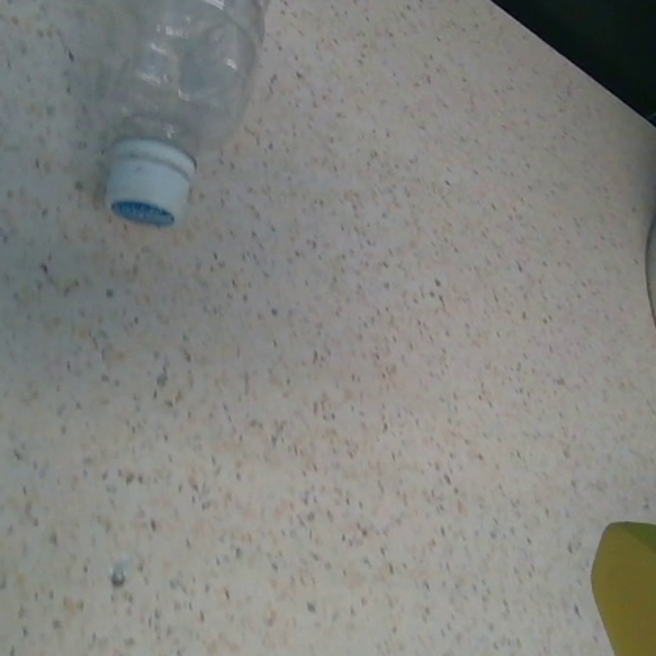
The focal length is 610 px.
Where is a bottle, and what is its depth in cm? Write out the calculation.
Position in the image: (190, 8)
Endpoints: (113, 84), (249, 91)
Apparent size = √((249 − 113)² + (91 − 84)²) = 136 px
Actual size ≈ 5.1 cm
Depth = focal length × actual size / apparent size = 610 × 5.1 / 136 = 22.9 cm
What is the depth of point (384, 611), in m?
0.26
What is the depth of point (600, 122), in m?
0.49
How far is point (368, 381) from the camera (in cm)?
29.2
